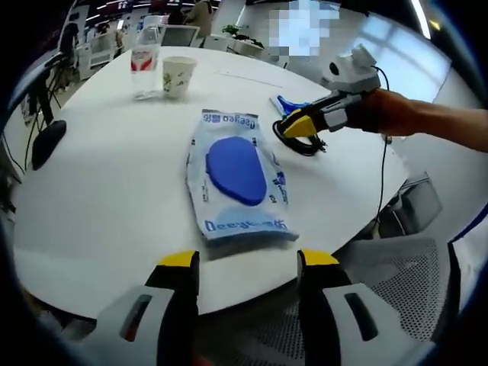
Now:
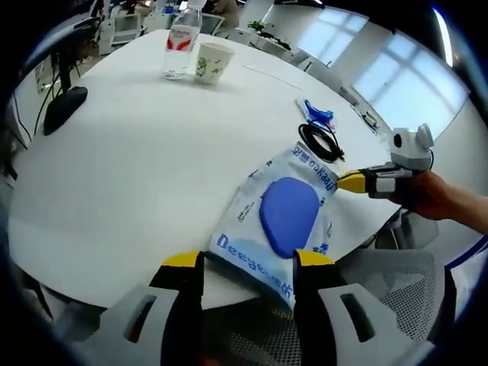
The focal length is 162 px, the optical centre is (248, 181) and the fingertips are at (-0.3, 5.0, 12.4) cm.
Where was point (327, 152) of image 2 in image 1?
[306, 146]
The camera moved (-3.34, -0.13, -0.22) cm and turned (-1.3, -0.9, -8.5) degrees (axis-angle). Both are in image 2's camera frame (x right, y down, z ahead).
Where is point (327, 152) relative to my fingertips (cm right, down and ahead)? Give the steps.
In image 1: (306, 146)
Lens distortion: too large to triangulate
Estimated depth ≈ 29.7 cm
Right of the camera ≈ 16.0 cm
Down from the camera ≈ -5.9 cm
Offset = (right, down, depth) - fingertips = (16.0, -5.9, 29.7) - (-0.3, 5.0, 12.4) = (16.3, -10.9, 17.3) cm
Would closing now pinch that exact spot? no
